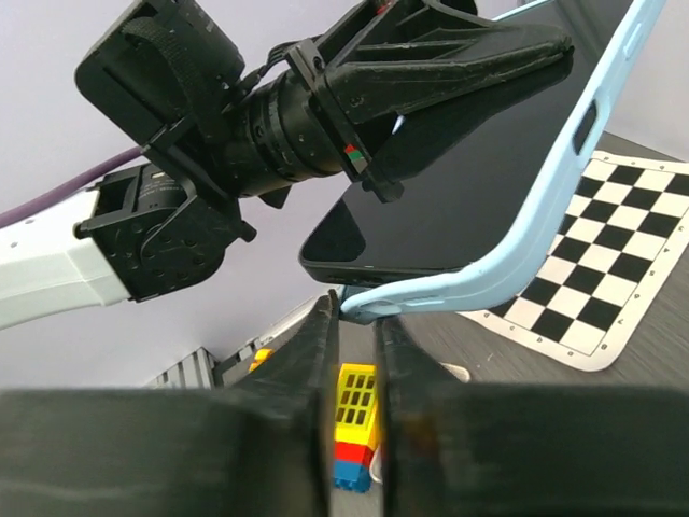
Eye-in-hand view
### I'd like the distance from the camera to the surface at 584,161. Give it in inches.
approx. 4.2 in

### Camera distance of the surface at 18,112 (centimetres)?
approx. 52.8 cm

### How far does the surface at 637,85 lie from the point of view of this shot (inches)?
approx. 24.2 in

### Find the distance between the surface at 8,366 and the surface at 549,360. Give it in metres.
approx. 0.727 m

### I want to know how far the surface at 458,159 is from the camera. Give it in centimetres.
approx. 12.7 cm

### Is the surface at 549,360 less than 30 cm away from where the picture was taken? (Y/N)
N

